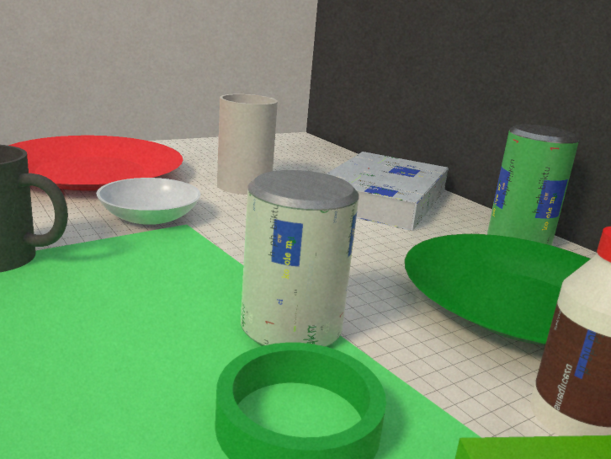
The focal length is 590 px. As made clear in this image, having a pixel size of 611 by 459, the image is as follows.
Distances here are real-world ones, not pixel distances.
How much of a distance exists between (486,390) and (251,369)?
6.03 inches

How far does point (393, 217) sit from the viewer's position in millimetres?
642

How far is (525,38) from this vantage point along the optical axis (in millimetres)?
671

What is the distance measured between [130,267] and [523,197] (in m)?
0.38

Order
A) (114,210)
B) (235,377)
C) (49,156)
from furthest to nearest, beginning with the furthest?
1. (49,156)
2. (114,210)
3. (235,377)

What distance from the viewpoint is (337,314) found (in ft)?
1.32

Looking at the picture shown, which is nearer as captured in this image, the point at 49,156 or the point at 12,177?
the point at 12,177

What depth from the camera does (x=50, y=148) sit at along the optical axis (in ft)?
2.51

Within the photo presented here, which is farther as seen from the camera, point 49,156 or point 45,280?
point 49,156

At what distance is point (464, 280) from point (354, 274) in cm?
9.8

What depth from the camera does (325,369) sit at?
14.22 inches

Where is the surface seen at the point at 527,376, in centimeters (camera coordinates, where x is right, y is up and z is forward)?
(15.0, -10.0, 39.8)

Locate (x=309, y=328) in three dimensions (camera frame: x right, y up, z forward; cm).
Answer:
(0.2, -6.6, 38.9)

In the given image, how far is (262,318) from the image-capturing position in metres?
0.39

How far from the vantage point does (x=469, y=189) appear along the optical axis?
77.0cm

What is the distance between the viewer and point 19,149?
0.48 metres

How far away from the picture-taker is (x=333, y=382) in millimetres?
361

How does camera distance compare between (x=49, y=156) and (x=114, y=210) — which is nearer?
(x=114, y=210)

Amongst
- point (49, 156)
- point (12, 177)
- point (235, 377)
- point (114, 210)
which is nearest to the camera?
point (235, 377)

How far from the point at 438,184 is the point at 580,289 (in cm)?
41.7

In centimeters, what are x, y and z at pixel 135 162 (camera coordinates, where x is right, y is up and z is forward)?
(-22.3, 8.7, 77.0)

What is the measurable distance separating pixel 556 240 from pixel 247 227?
41.0 cm

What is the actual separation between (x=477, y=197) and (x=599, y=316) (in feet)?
1.51
